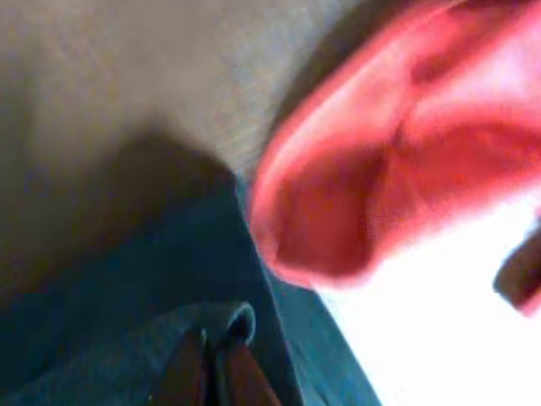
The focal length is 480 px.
(1) How far into the scene is the spot at <405, 54>, counting from the camera?
Solution: 16.8cm
(2) Which would the camera see as farther away: the spot at <347, 113> or the spot at <302, 350>?
Solution: the spot at <302, 350>
(3) Can you tell me which is farther away, the spot at <67, 143> or the spot at <510, 292>?
Solution: the spot at <510, 292>
(4) depth from camera for the spot at <415, 182>
Solution: 16.9cm
